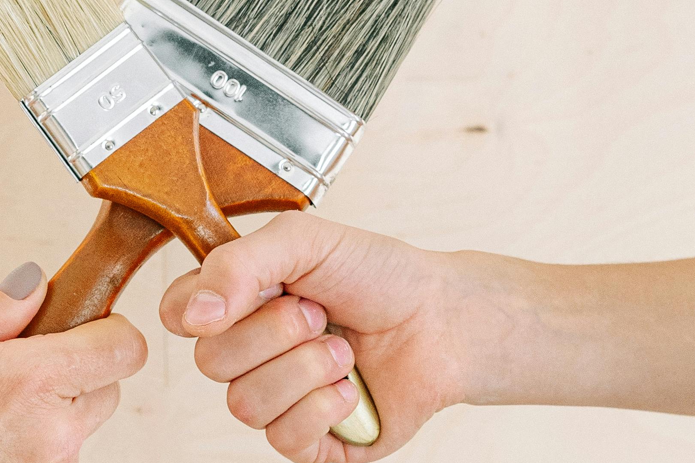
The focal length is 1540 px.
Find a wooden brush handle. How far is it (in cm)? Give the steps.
Position in the image: (147, 233)
Edges: (84, 181), (377, 419)
Apparent size = √((377 − 84)² + (419 − 181)²) = 377 px
Actual size ≈ 14.3 cm
Depth = focal length × actual size / apparent size = 1540 × 14.3 / 377 = 58.4 cm
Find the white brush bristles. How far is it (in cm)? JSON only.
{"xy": [30, 3], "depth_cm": 57.5}
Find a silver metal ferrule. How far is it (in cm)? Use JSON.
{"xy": [245, 90], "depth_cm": 58.1}
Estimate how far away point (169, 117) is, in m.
0.568
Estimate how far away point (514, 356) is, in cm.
65.1
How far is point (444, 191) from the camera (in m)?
0.750
